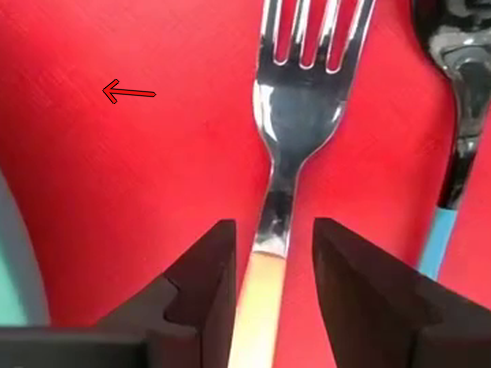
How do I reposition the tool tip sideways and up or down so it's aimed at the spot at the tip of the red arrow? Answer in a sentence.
The sideways and vertical offset from the gripper's axis to the spot at the tip of the red arrow is 4.3 cm left and 3.2 cm up.

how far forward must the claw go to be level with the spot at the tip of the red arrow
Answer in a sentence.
The forward offset of the spot at the tip of the red arrow from the gripper's fingertips along the gripper's axis is 1.9 cm.

